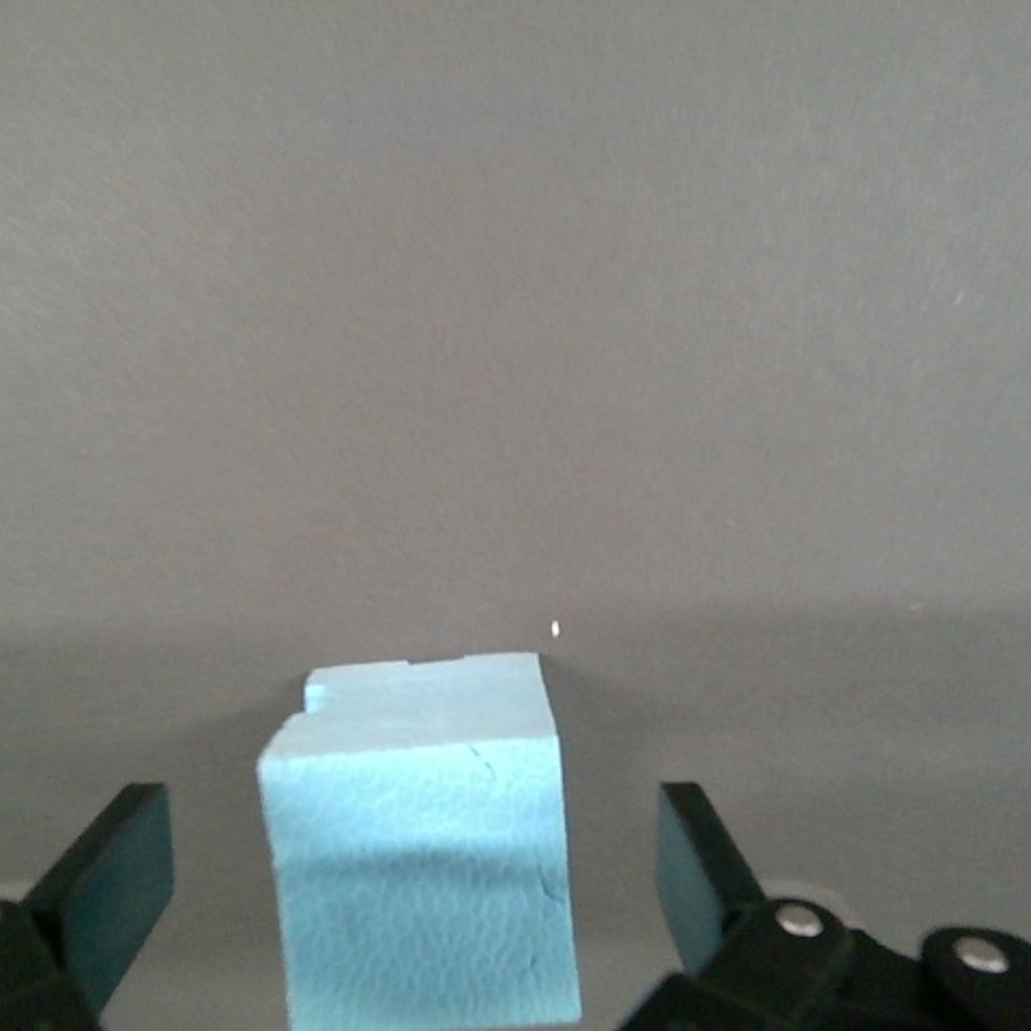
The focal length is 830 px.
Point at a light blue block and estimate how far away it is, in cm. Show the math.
Position in the image: (411, 785)
Edges: (274, 859), (563, 835)
Size in pixels = √((563 − 274)² + (859 − 835)²) = 290 px
Actual size ≈ 5.6 cm
Depth = focal length × actual size ÷ size in pixels = 830 × 5.6 ÷ 290 = 16.0 cm
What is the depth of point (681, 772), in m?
0.228
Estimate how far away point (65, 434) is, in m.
0.216
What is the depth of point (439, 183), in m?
0.209
